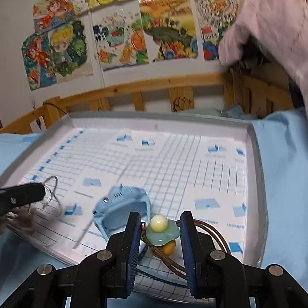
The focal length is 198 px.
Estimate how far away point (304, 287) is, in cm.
9.5
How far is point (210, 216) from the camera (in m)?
0.193
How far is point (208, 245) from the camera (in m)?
0.085
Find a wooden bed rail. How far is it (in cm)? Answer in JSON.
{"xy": [156, 83], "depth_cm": 93.0}
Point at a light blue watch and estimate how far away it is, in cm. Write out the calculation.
Pixel: (124, 207)
Edges: (93, 221), (148, 196)
Span in the image = √((148 − 93)² + (221 − 196)²) = 60 px
Physical span ≈ 5.7 cm
Distance from the camera = focal length × physical span ÷ span in the image = 198 × 5.7 ÷ 60 = 18.8 cm
